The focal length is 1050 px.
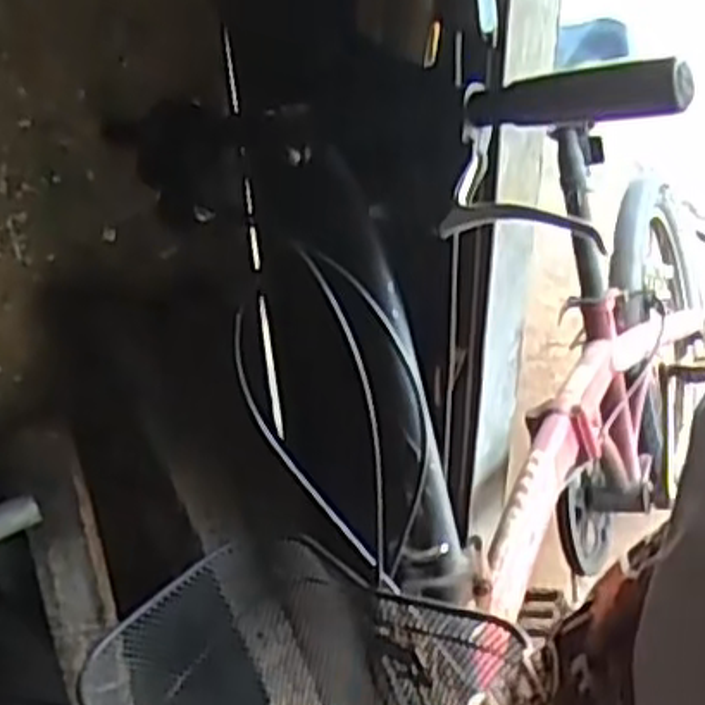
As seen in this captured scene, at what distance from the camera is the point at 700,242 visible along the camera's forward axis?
7.176 ft

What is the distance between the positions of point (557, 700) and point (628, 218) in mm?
1299

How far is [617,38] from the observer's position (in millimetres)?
1281

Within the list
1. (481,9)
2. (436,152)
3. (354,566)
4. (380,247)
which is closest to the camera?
(481,9)

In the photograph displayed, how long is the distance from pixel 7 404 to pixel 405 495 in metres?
0.39

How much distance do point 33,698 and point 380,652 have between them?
552mm

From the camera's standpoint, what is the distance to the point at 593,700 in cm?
31.6

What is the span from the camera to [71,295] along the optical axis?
3.166ft

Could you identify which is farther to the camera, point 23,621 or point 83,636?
point 23,621

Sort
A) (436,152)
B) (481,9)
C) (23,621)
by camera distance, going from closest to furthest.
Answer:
(481,9) → (436,152) → (23,621)

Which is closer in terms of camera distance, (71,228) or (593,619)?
(593,619)

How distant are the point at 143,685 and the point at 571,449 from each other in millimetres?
513

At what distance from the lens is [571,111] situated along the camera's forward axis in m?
0.56

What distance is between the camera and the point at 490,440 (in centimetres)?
103.7

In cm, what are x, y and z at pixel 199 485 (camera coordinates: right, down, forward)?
(-14.5, 12.6, 100.9)

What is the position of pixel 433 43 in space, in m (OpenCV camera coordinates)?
(0.043, -0.164, 0.554)

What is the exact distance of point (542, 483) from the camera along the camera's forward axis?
1032 millimetres

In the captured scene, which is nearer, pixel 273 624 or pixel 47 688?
pixel 273 624

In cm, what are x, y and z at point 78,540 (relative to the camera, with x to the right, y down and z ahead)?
(-26.7, 18.4, 105.2)

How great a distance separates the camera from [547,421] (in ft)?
3.62

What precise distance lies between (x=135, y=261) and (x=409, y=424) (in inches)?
12.02

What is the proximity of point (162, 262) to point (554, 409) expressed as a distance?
461 millimetres

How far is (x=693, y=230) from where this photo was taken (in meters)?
2.17
